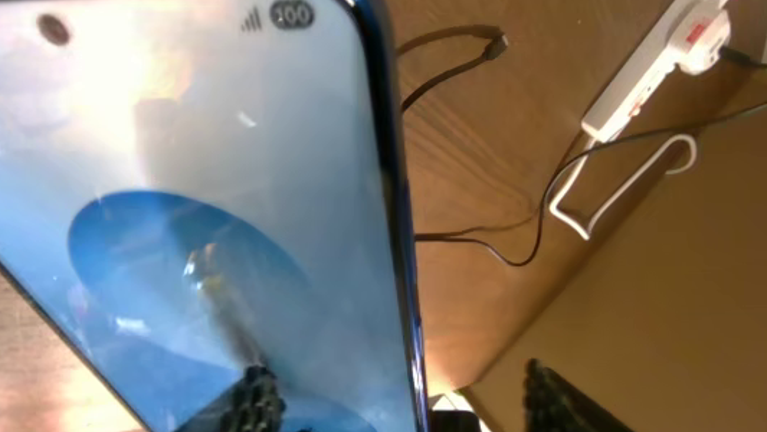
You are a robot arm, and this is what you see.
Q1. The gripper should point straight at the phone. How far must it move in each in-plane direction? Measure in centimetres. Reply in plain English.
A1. It needs 3.1 cm to the left and 5.0 cm up.

